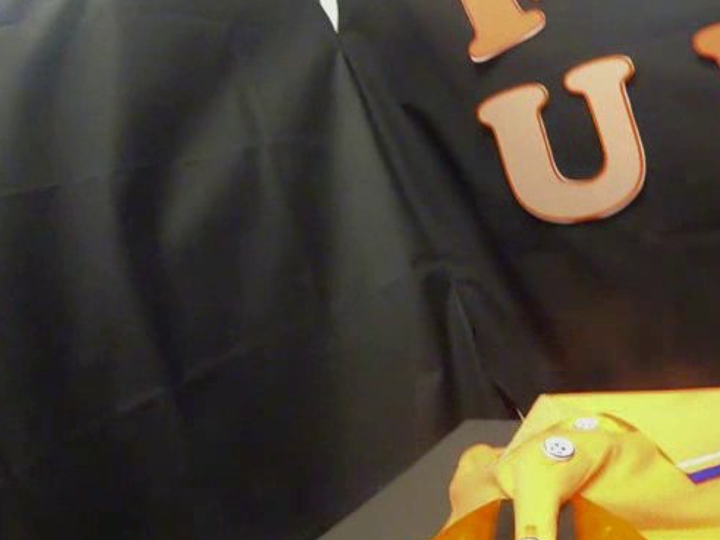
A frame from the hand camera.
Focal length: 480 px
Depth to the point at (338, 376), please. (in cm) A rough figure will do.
95
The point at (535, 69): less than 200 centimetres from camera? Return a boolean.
True
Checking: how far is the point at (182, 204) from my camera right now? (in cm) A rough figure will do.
87
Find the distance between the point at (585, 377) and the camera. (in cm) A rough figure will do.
96
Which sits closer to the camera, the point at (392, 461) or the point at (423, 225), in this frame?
point at (392, 461)
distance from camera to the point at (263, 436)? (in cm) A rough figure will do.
86
